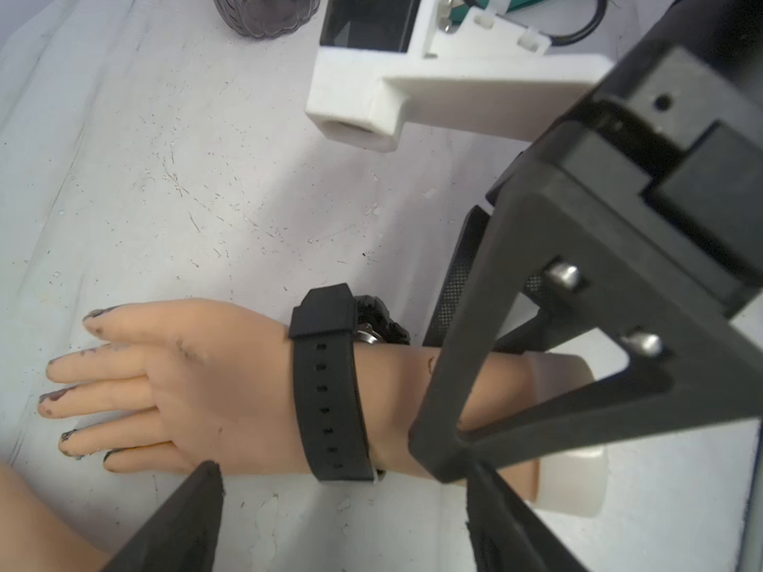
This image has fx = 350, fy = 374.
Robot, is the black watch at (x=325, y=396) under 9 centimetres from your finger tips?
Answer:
yes
